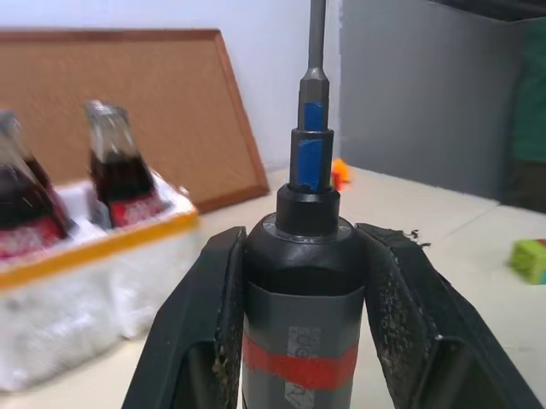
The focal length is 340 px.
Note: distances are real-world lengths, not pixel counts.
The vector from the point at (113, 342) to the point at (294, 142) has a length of 26 cm.
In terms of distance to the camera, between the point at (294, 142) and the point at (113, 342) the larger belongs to the point at (113, 342).
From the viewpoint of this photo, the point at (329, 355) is 9 cm away.
